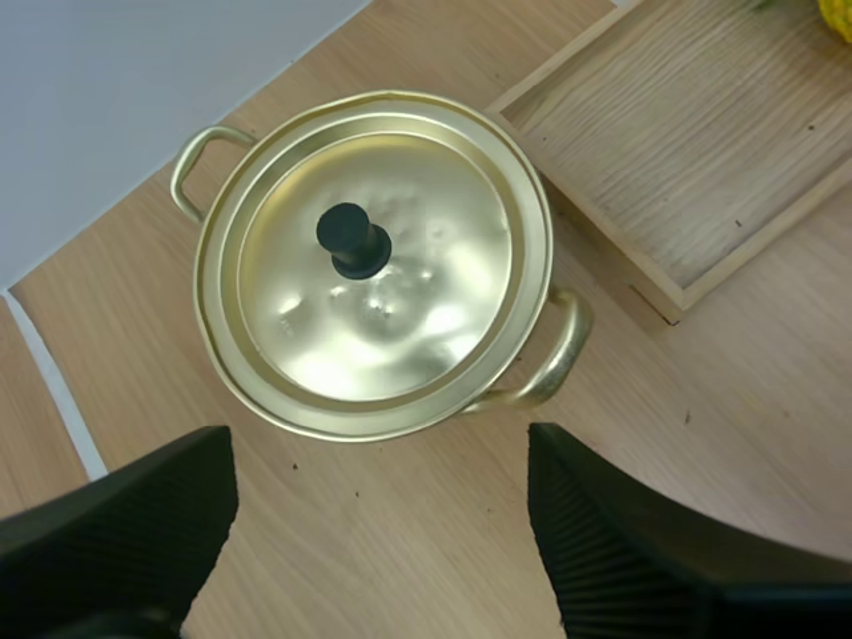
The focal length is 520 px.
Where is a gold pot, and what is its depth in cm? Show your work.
Pixel: (374, 260)
Edge pixels: (196, 305), (550, 228)
Apparent size = √((550 − 196)² + (305 − 228)²) = 362 px
Actual size ≈ 16.7 cm
Distance = focal length × actual size / apparent size = 520 × 16.7 / 362 = 24.0 cm
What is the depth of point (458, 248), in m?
0.23
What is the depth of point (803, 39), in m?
0.29
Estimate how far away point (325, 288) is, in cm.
23.2
